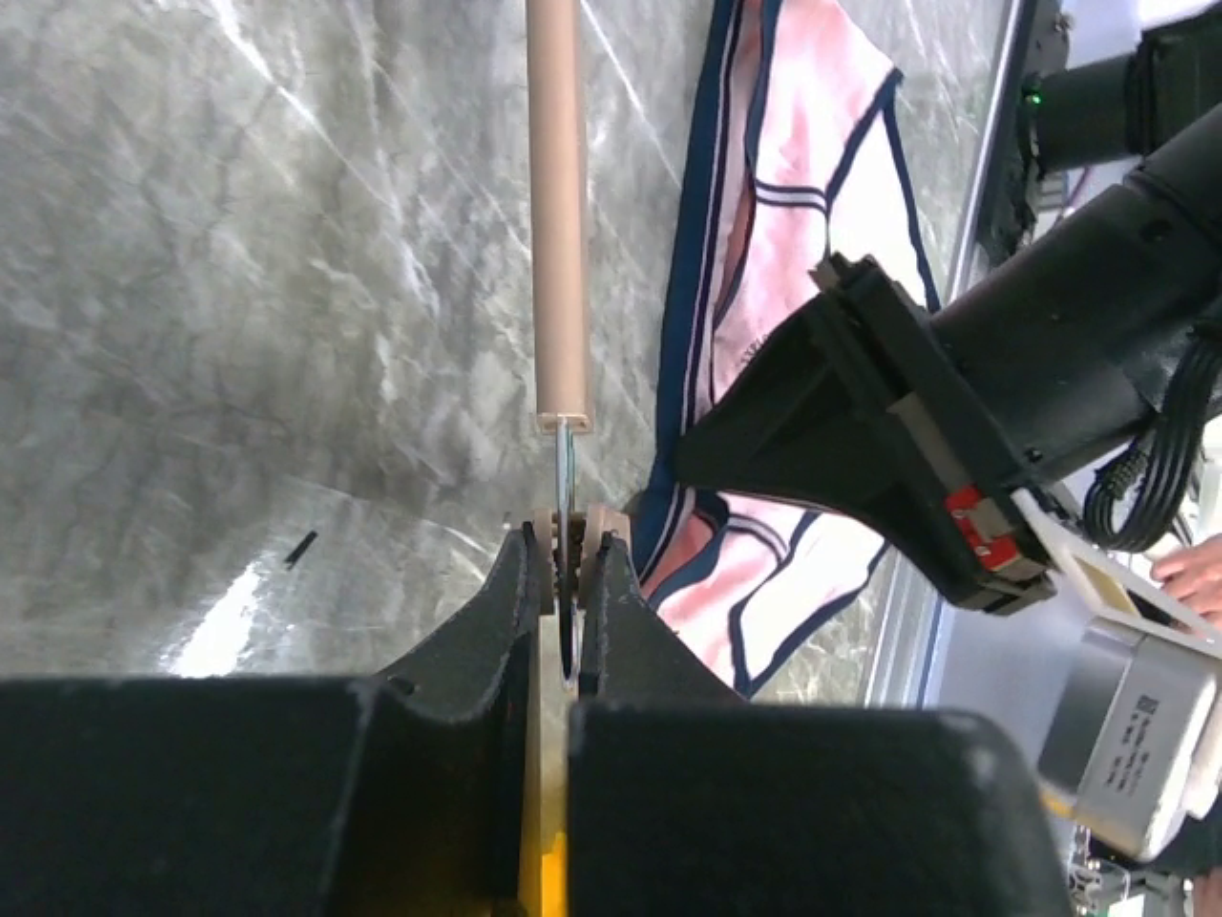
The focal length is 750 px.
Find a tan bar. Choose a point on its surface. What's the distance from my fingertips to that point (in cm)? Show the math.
Where the fingertips would meet: at (578, 552), depth ≈ 14.9 cm
Tan bar: at (558, 276), depth ≈ 14.0 cm
Ahead = object depth - fingertip depth = 14.0 - 14.9 = -0.9 cm
Right of the fingertips ≈ -0.3 cm
Down from the fingertips ≈ -5.3 cm
Distance = √(ahead² + right² + down²) = √((-0.9)² + (-0.3)² + (-5.3)²) = 5.4 cm
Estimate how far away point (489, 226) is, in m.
0.221
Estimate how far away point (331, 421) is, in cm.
19.2
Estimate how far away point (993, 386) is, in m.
0.185
